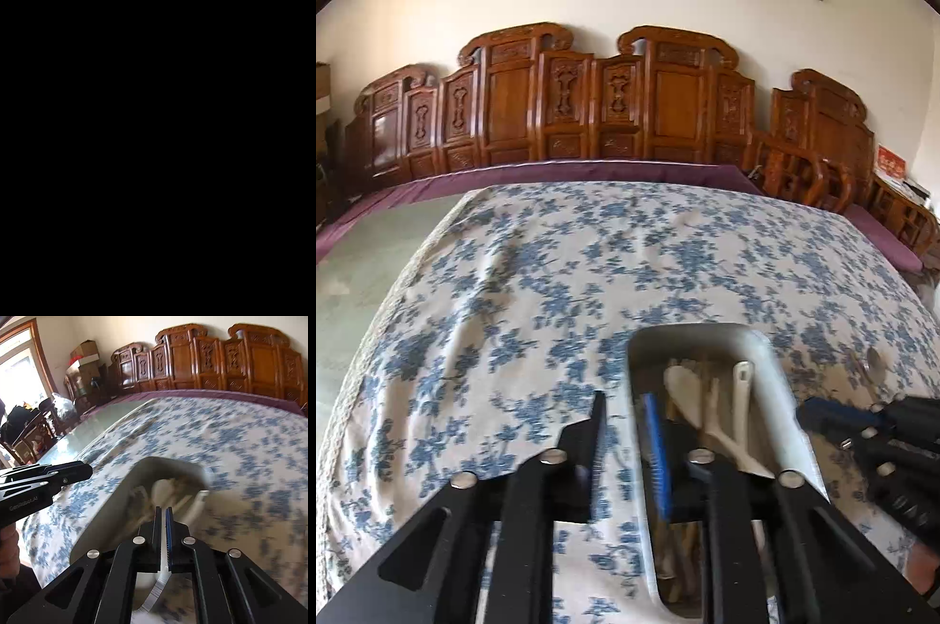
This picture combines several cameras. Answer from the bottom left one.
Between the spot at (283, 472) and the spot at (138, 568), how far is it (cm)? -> roughly 29.6 cm
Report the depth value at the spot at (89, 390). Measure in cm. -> roughly 151.9 cm
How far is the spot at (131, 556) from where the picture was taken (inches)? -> roughly 2.5 in
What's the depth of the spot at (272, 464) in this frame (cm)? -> roughly 22.1 cm
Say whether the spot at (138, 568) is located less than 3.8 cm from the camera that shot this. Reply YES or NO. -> NO
